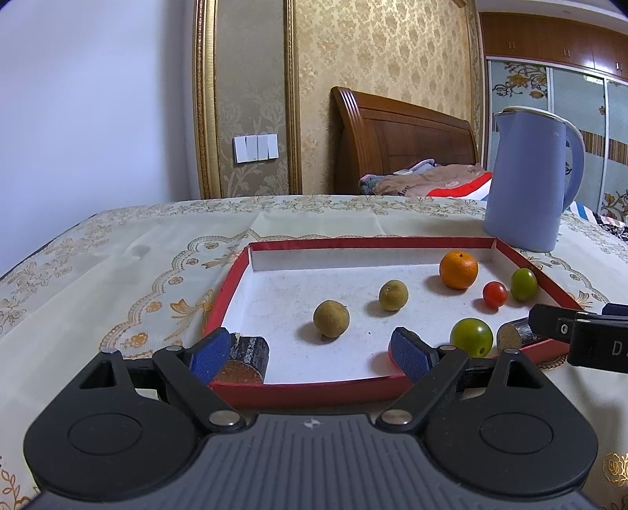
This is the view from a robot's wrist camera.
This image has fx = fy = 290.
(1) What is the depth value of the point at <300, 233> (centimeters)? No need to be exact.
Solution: Depth: 44 cm.
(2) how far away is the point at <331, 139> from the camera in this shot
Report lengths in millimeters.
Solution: I'd estimate 1225 mm.
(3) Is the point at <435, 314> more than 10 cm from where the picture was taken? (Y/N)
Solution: Y.
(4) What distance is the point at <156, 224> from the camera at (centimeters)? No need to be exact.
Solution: That's 50 cm.
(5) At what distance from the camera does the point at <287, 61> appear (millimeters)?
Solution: About 897 mm from the camera.
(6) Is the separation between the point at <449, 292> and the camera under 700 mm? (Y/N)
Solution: Y.
